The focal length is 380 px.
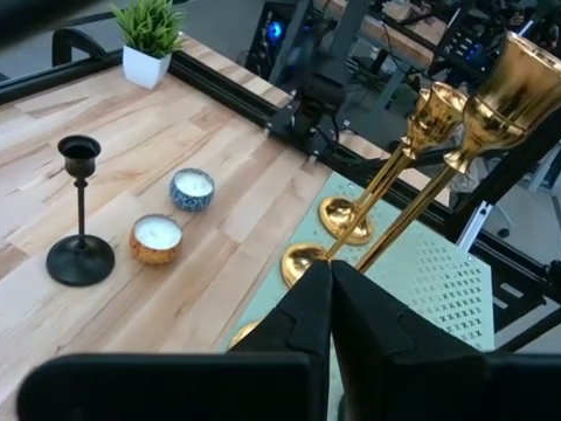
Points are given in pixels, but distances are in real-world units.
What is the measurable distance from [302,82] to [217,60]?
341 millimetres

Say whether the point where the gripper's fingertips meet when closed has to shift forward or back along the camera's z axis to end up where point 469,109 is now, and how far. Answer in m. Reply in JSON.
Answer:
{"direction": "forward", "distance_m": 0.024}

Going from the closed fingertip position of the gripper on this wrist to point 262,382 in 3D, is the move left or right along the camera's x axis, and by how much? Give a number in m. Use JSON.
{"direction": "left", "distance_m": 0.017}

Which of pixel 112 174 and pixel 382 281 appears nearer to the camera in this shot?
pixel 382 281

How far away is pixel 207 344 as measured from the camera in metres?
0.444

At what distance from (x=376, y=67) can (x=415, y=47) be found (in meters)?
1.305

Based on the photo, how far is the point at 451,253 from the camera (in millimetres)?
471

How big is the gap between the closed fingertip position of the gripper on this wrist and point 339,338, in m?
0.023

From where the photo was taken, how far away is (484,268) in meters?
0.466

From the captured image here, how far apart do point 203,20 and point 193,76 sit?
302.8 centimetres

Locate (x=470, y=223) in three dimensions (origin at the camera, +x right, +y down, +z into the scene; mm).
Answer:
(367, 26, 711)

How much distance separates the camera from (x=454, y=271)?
1.474 feet

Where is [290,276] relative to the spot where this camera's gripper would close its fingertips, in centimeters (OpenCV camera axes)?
(-0.6, 3.9, 22.8)

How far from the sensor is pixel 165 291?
0.471 meters

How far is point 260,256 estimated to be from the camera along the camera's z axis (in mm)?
568

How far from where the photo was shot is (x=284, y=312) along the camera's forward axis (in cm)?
7.2

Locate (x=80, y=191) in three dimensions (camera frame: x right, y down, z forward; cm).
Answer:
(-19.3, -1.8, 37.2)

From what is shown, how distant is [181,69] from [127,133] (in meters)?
0.270

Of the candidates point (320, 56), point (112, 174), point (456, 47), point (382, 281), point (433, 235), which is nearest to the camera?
point (382, 281)

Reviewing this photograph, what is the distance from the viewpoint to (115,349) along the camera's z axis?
403 mm

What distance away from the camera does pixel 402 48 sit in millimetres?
1844

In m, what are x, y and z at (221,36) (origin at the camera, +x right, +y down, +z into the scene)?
(-0.516, -1.525, 3.352)

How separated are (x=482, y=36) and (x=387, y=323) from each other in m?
2.442

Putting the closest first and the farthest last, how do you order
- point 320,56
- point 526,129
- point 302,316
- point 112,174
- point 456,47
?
point 302,316 → point 526,129 → point 112,174 → point 320,56 → point 456,47

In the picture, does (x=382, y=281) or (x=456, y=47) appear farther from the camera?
(x=456, y=47)

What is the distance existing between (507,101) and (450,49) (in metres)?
2.227

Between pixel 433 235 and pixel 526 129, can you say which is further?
pixel 433 235
